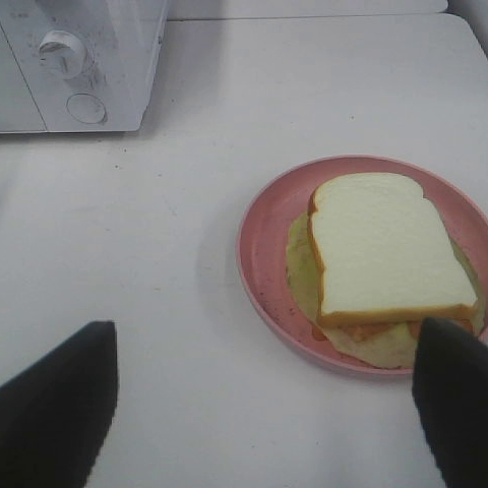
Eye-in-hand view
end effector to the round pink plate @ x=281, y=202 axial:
33 centimetres
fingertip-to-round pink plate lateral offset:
2 centimetres to the right
